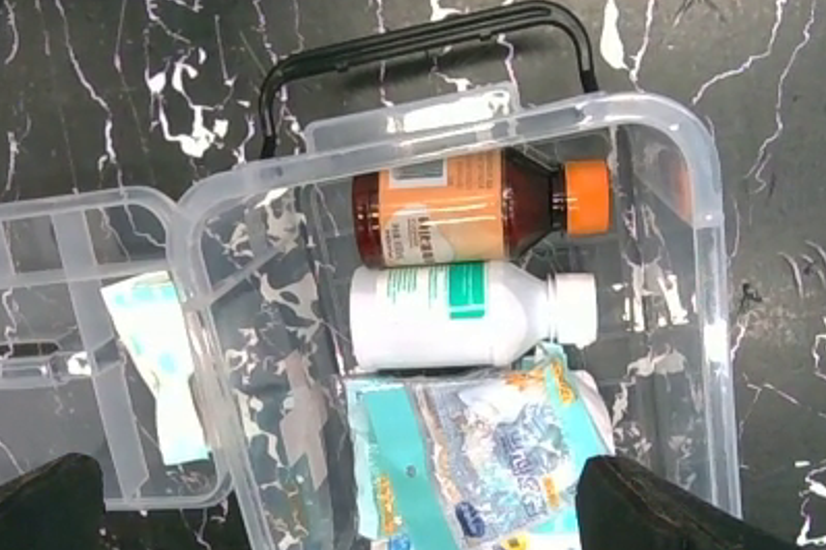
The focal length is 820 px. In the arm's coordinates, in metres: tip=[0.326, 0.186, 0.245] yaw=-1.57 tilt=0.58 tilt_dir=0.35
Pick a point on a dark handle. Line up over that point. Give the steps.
Dark handle: at (479, 27)
Where the gripper would land: (454, 264)
Gap right in the picture ≈ 0.010 m
Gap up in the picture ≈ 0.085 m
Picture right, in the arm's axes = (cos(yaw), sin(yaw)) = (cos(-1.57), sin(-1.57)) = (0.001, -1.000)
Picture up, in the arm's axes = (-sin(yaw), cos(yaw)) = (1.000, 0.001)
Move = gap right × picture right + gap up × picture up = 0.010 × (0.001, -1.000) + 0.085 × (1.000, 0.001) = (0.085, -0.010) m
Goal = tip + move = (0.326, 0.186) + (0.085, -0.010) = (0.411, 0.176) m
Length of the move = √(0.085² + (-0.010)²) = 0.086 m
Lined up to begin with (within 0.02 m)? 0.086 ≥ 0.02, so no
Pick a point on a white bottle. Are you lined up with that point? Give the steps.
White bottle: at (460, 313)
Where the gripper would land: (454, 264)
Gap right in the picture ≈ 0.004 m
Gap up in the picture ≈ -0.018 m
Picture right, in the arm's axes = (cos(yaw), sin(yaw)) = (cos(-1.57), sin(-1.57)) = (0.001, -1.000)
Picture up, in the arm's axes = (-sin(yaw), cos(yaw)) = (1.000, 0.001)
Move = gap right × picture right + gap up × picture up = 0.004 × (0.001, -1.000) + (-0.018) × (1.000, 0.001) = (-0.018, -0.004) m
Goal = tip + move = (0.326, 0.186) + (-0.018, -0.004) = (0.308, 0.182) m
Length of the move = √((-0.018)² + (-0.004)²) = 0.018 m
Lined up (within 0.02 m)? 0.018 < 0.02, so yes
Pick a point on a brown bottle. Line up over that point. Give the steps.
Brown bottle: at (479, 205)
Where the gripper would land: (454, 264)
Gap right in the picture ≈ 0.010 m
Gap up in the picture ≈ 0.025 m
Picture right, in the arm's axes = (cos(yaw), sin(yaw)) = (cos(-1.57), sin(-1.57)) = (0.001, -1.000)
Picture up, in the arm's axes = (-sin(yaw), cos(yaw)) = (1.000, 0.001)
Move = gap right × picture right + gap up × picture up = 0.010 × (0.001, -1.000) + 0.025 × (1.000, 0.001) = (0.025, -0.010) m
Goal = tip + move = (0.326, 0.186) + (0.025, -0.010) = (0.351, 0.176) m
Length of the move = √(0.025² + (-0.010)²) = 0.027 m
Lined up to begin with (within 0.02 m)? 0.027 ≥ 0.02, so no
